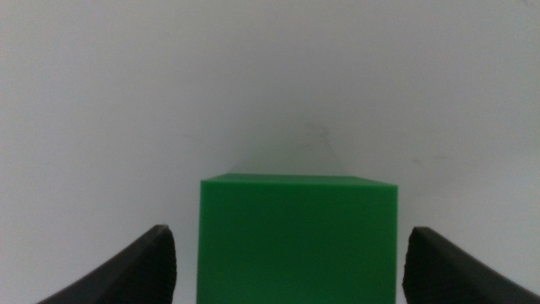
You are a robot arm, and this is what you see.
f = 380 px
Q1. Work out how far the gripper fingertips are from the green cube at 299,231.
A. 1.7 cm B. 7.4 cm C. 3.5 cm
A1. A

